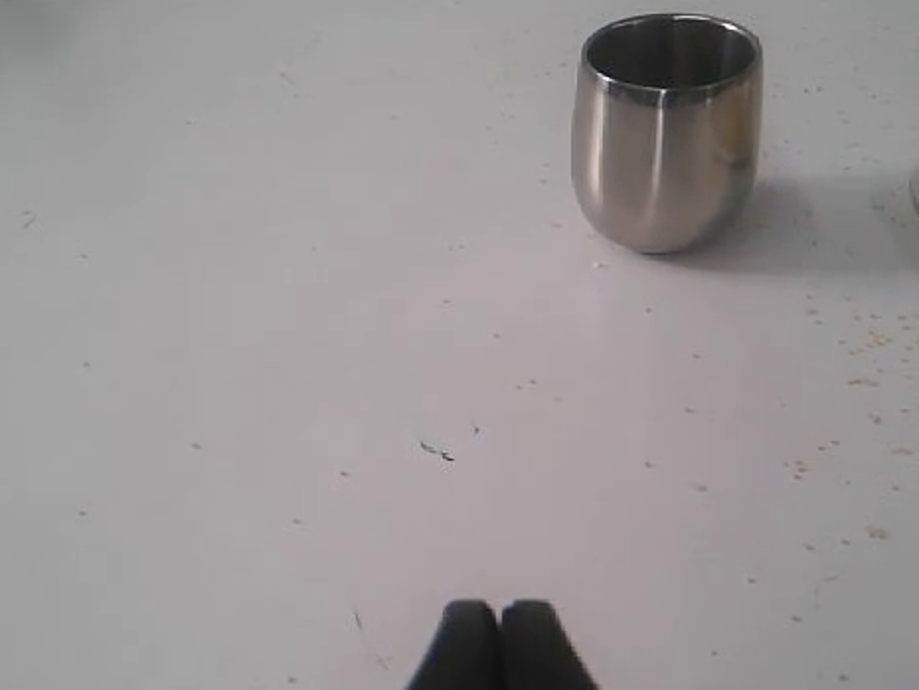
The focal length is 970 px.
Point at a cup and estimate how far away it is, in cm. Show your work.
Pixel: (668, 101)
Edge pixels: (574, 127), (757, 139)
Size in the image = √((757 − 574)² + (139 − 127)²) = 183 px
Real size ≈ 6.9 cm
Depth = focal length × real size / size in the image = 970 × 6.9 / 183 = 36.6 cm
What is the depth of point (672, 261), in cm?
39.9
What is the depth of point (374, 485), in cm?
31.9
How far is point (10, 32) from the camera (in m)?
0.632
